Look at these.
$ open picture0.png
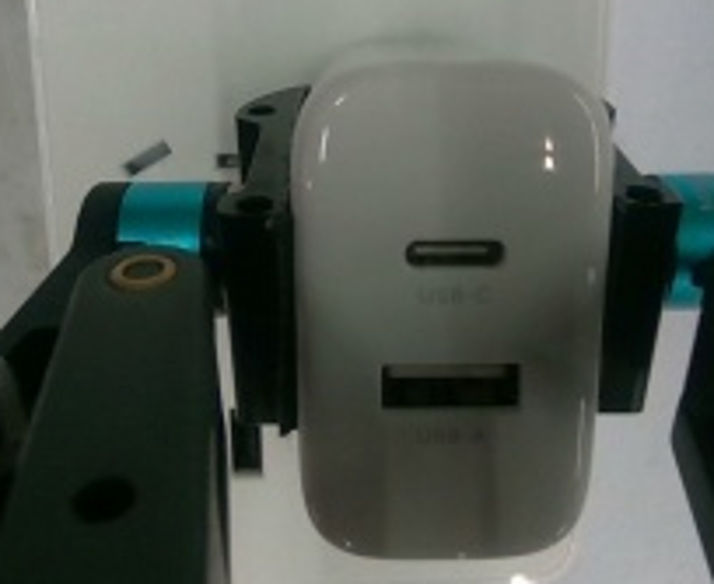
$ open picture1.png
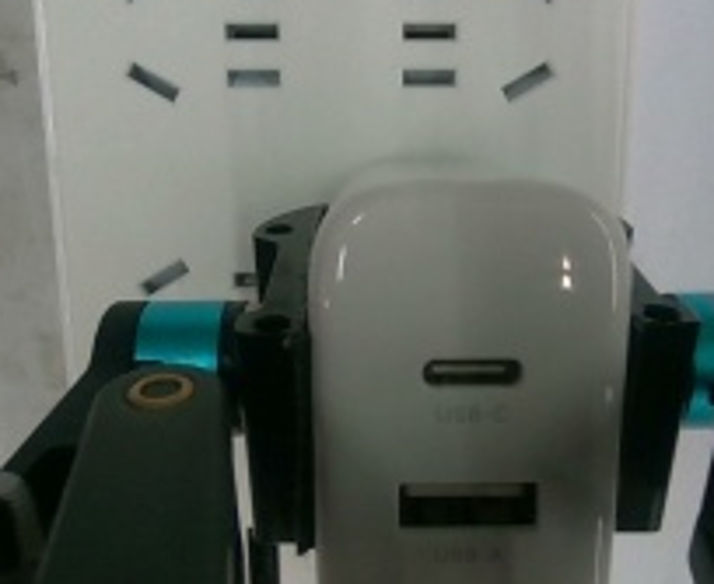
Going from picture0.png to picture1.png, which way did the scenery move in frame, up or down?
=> Down
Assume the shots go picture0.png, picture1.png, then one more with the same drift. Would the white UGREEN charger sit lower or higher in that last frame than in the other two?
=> Lower
